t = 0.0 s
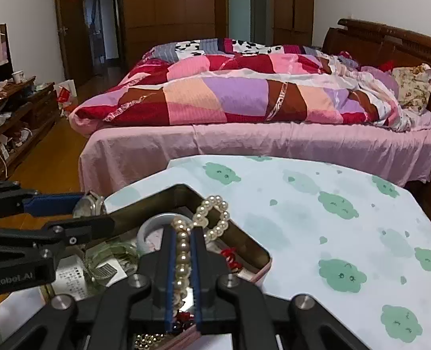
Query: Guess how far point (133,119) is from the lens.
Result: 0.84m
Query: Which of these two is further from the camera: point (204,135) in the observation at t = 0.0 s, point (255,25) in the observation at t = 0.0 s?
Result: point (255,25) in the observation at t = 0.0 s
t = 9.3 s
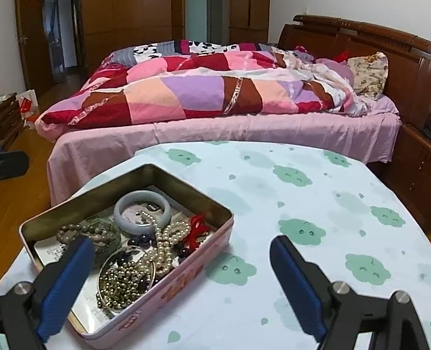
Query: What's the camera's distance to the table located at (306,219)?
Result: 0.32m
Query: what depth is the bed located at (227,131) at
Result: 0.95m
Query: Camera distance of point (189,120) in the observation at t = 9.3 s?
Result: 0.92m
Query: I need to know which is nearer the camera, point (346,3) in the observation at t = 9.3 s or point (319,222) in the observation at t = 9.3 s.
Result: point (319,222) in the observation at t = 9.3 s
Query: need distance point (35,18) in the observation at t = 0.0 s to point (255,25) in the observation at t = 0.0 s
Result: 3.09m
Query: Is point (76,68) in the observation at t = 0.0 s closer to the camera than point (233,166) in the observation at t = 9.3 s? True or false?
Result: false
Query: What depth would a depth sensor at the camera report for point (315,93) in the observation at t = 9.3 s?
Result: 1.18m
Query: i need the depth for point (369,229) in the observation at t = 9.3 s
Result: 0.30m
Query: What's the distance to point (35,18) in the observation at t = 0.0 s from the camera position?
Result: 1.71m
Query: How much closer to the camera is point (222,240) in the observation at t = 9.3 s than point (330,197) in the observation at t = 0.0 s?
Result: 0.09m
